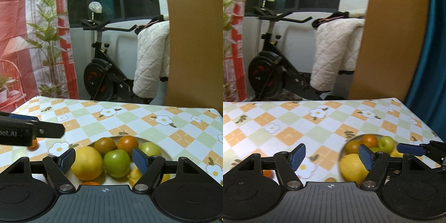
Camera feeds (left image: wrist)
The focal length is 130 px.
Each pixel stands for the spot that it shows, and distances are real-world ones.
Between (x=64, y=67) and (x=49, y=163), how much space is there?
110.5cm

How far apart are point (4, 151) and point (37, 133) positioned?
26.8cm

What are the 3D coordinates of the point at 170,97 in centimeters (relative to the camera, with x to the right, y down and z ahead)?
(28.7, -7.2, 56.8)

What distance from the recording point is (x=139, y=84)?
0.770m

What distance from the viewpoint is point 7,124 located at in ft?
0.268

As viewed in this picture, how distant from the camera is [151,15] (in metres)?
0.987

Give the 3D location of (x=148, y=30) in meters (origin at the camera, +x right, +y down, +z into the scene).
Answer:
(0.231, -0.500, 0.651)

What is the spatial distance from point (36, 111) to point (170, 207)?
534mm

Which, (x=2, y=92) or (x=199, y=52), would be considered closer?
(x=199, y=52)

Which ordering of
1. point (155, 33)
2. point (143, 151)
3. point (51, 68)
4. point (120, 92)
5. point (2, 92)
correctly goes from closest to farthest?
point (143, 151)
point (155, 33)
point (2, 92)
point (51, 68)
point (120, 92)

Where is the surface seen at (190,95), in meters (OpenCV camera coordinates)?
(0.353, -0.078, 0.490)

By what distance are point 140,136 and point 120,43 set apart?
126.2 centimetres

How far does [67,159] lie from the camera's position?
0.101m

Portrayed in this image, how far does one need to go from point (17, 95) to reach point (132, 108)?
2.888 ft

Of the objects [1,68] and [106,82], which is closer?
[1,68]

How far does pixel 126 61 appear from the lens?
132.8cm

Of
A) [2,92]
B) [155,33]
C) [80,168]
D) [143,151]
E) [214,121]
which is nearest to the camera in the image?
[80,168]

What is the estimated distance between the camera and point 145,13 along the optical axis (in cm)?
102.2

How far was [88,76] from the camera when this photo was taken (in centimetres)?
138.7

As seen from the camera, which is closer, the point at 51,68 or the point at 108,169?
the point at 108,169

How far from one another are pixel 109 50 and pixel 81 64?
15.25 inches

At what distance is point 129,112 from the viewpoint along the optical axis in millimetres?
412

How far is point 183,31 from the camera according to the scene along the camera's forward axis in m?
0.387
